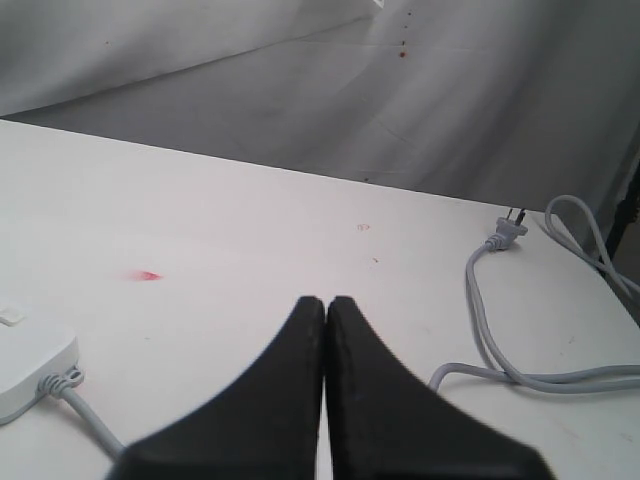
- By what amount is the surface at column 354, row 147 deeper than the surface at column 81, row 294 (millimeters)?
- 512 millimetres.
- Any idea how far the surface at column 354, row 147 is from the surface at column 535, row 377 (millimeters)?
- Somewhere around 591 millimetres.
- Which one's further back, the surface at column 63, row 128 or the surface at column 535, row 377?
- Looks like the surface at column 63, row 128.
